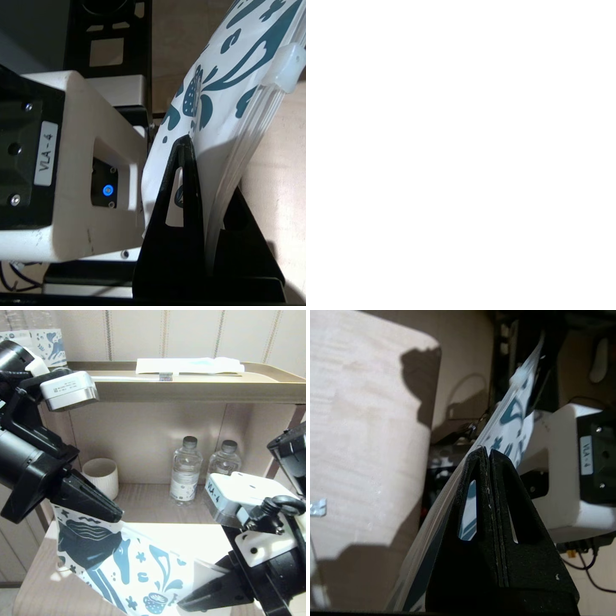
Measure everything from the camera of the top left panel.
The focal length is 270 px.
1. Taking depth into account, what's the distance between the surface at [119, 117] and the surface at [217, 189] (mm)?
It comes to 238mm.
2. Where along the depth axis is the zip slider at [290, 68], counting from the camera (mm)?
It's roughly 65mm from the lens.
3. farther from camera: the surface at [212, 241] than the surface at [134, 235]? Reply YES or NO.
NO.
4. What's the distance from my viewpoint to the surface at [48, 161] (mm)?
That's 174mm.
